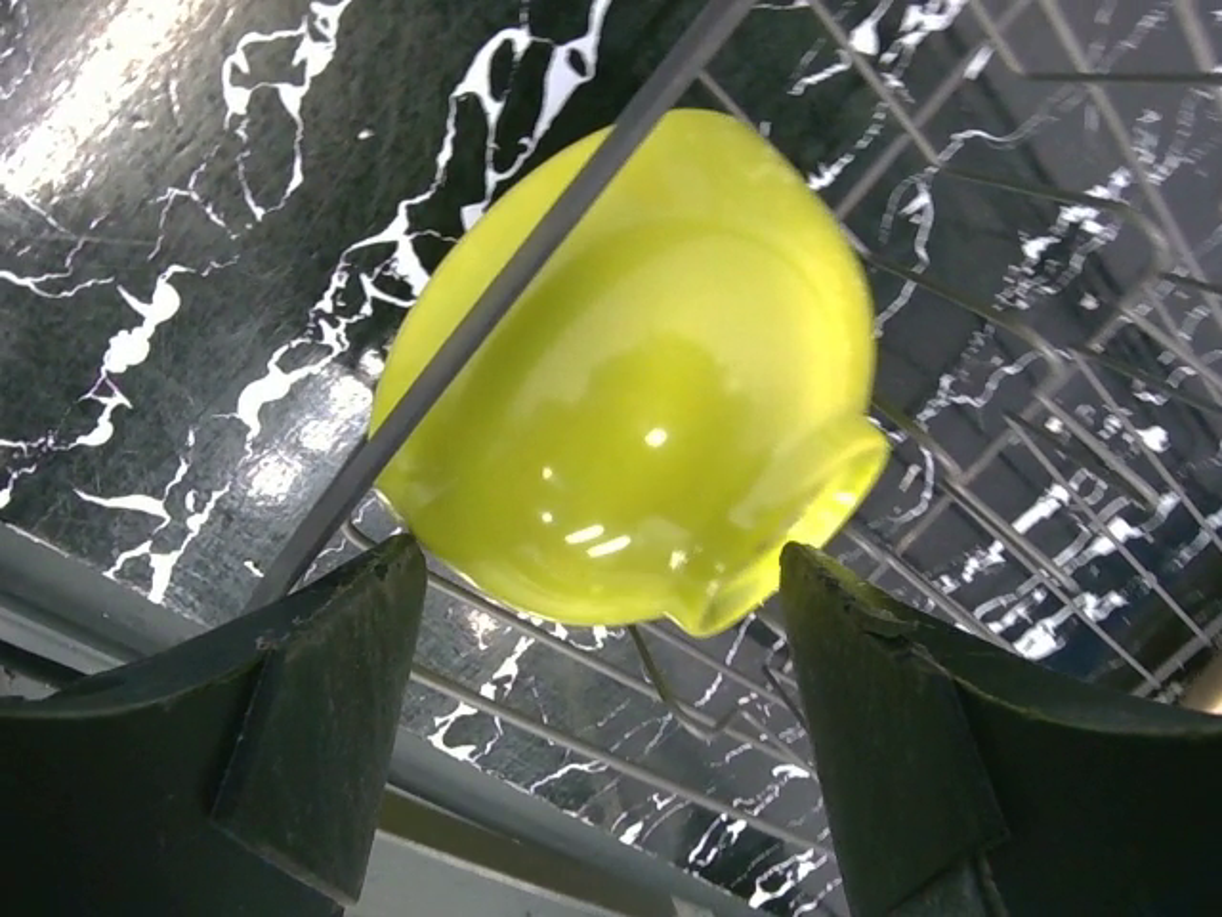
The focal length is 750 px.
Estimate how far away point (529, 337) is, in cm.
11.1
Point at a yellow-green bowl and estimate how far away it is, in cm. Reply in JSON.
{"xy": [655, 425], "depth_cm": 11.6}
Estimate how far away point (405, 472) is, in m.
0.126
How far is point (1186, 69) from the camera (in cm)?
23.7
